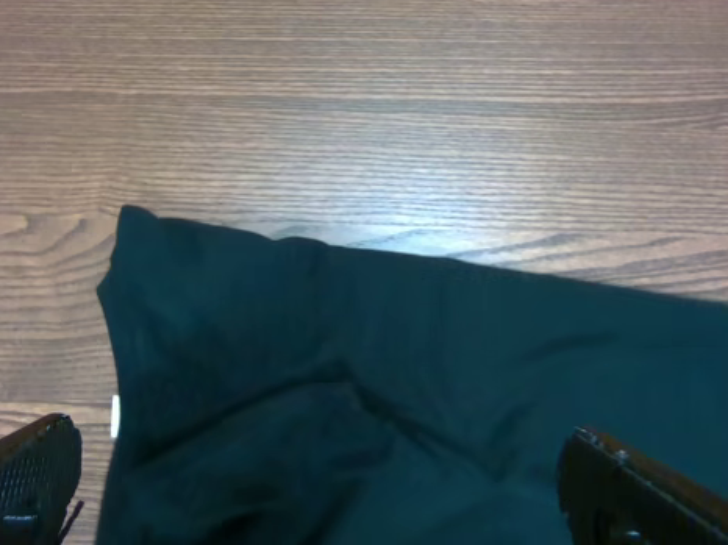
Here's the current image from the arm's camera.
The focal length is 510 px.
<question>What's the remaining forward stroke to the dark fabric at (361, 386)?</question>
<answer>Still 19.0 centimeters.</answer>
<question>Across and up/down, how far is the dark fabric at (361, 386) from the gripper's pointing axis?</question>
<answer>Move 2.5 centimeters right and 14.3 centimeters down.</answer>
